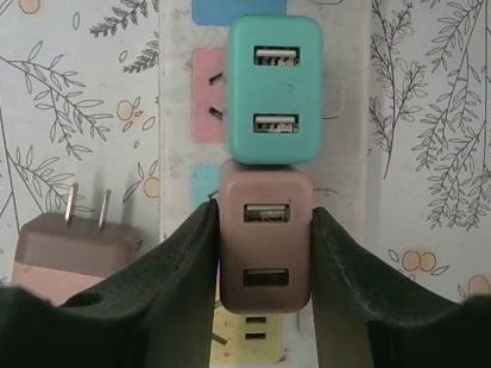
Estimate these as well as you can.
In the camera image, which way does the gripper travel when it goes straight from the brown plug @ <68, 253> over to the teal USB plug @ <274, 73>: right or left?
Answer:
Right
Which of the brown plug @ <68, 253> or the teal USB plug @ <274, 73> has the larger y coordinate if y increases downward in the image?
Answer:
The brown plug
One statement says the brown plug @ <68, 253> is right of the image centre; another says it is left. Which should be rejected, the first or the second?
Answer:
The first
